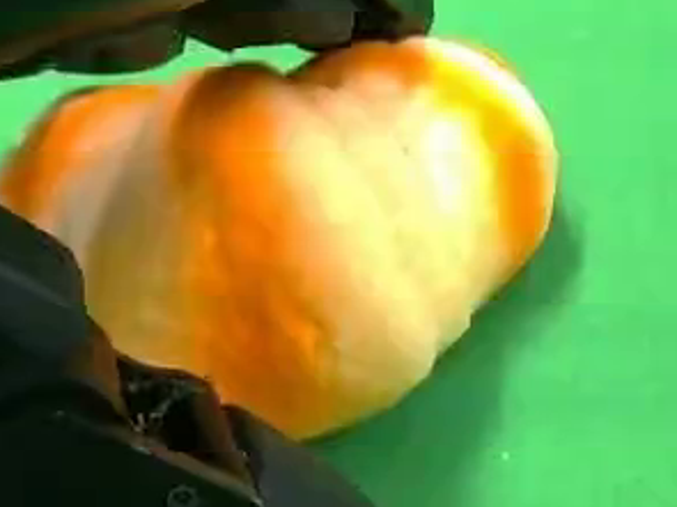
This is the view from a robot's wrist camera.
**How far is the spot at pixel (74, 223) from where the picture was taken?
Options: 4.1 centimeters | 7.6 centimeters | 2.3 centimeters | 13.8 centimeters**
13.8 centimeters

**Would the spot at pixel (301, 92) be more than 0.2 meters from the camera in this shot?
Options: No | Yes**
No

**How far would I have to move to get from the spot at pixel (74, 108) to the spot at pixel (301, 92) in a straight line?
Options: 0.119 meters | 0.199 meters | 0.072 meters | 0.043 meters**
0.043 meters

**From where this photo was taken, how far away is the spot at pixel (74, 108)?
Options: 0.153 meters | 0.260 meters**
0.153 meters

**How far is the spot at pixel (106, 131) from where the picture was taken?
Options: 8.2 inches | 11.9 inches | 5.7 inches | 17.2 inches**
5.7 inches

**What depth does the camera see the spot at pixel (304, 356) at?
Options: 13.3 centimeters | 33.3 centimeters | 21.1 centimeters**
13.3 centimeters

